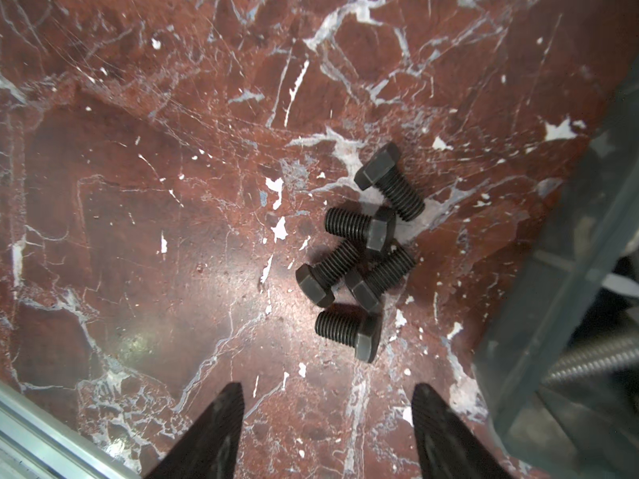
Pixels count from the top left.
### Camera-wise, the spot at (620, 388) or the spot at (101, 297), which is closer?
spot at (620, 388)

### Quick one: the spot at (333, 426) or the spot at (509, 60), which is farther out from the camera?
spot at (333, 426)

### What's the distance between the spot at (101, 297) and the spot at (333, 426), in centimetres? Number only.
18.6

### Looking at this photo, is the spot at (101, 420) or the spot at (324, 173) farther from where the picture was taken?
spot at (101, 420)

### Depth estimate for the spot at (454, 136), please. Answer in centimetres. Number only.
12.9

